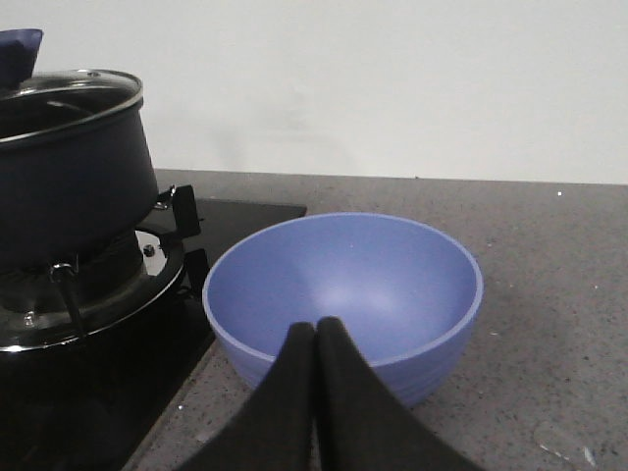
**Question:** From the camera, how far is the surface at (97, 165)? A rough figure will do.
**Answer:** 31 centimeters

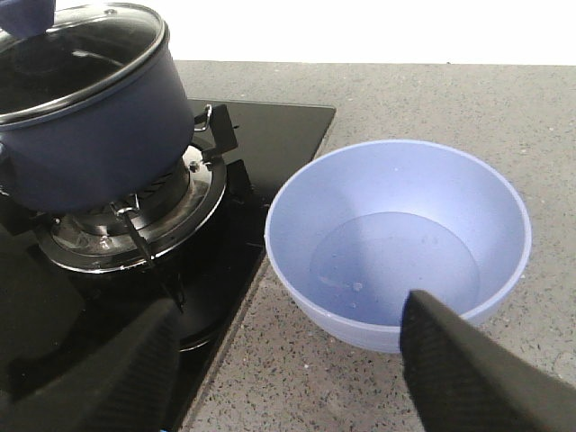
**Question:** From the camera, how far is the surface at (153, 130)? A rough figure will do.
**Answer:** 31 centimeters

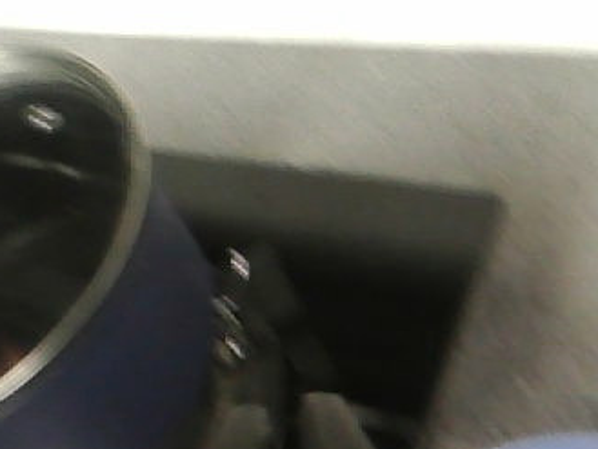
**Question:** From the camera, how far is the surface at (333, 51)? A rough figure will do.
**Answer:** 56 centimeters

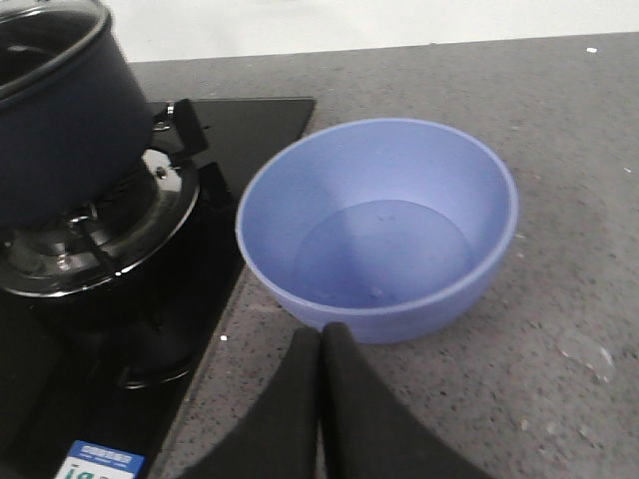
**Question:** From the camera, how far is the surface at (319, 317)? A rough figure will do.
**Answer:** 23 centimeters

